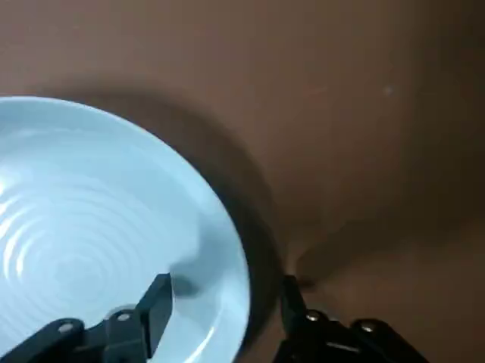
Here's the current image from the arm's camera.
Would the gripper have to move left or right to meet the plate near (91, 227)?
left
